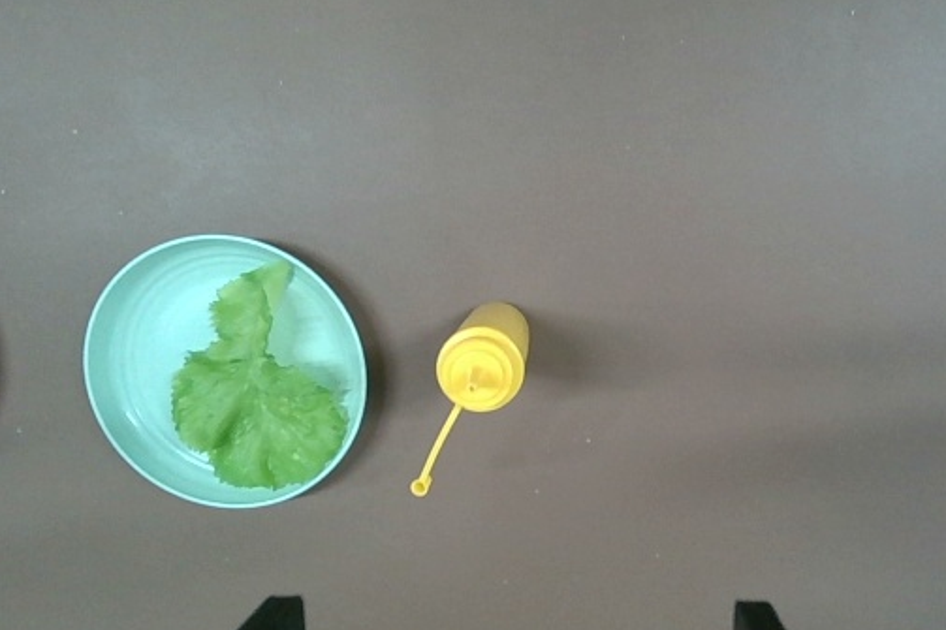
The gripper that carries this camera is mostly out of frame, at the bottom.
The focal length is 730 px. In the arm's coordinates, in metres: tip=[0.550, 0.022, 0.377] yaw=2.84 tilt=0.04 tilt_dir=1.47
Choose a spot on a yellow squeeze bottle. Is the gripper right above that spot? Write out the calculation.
Yellow squeeze bottle: pixel (480, 363)
Going straight down, the gripper lands at: (550, 353)
Gap right in the picture: about -0.035 m
Gap up in the picture: about 0.018 m
Picture right, in the arm's axes = (cos(yaw), sin(yaw)) = (cos(2.84), sin(2.84)) = (-0.955, 0.297)
Picture up, in the arm's axes = (-sin(yaw), cos(yaw)) = (-0.297, -0.955)
Move = gap right * picture right + gap up * picture up = -0.035 * (-0.955, 0.297) + 0.018 * (-0.297, -0.955) = (0.028, -0.028) m
New position = tip + move = (0.550, 0.022) + (0.028, -0.028) = (0.578, -0.006) m
Length of the move = sqrt(0.028^2 + (-0.028)^2) = 0.040 m
Lined up (within 0.02 m)? 0.040 >= 0.02, so no
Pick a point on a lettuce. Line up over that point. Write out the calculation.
Lettuce: pixel (266, 424)
Going straight down, the gripper lands at: (550, 353)
Gap right in the picture: about -0.208 m
Gap up in the picture: about -0.048 m
Picture right, in the arm's axes = (cos(yaw), sin(yaw)) = (cos(2.84), sin(2.84)) = (-0.955, 0.297)
Picture up, in the arm's axes = (-sin(yaw), cos(yaw)) = (-0.297, -0.955)
Move = gap right * picture right + gap up * picture up = -0.208 * (-0.955, 0.297) + (-0.048) * (-0.297, -0.955) = (0.213, -0.016) m
New position = tip + move = (0.550, 0.022) + (0.213, -0.016) = (0.763, 0.006) m
Length of the move = sqrt(0.213^2 + (-0.016)^2) = 0.214 m
Lined up to begin with (within 0.02 m)? 0.214 >= 0.02, so no
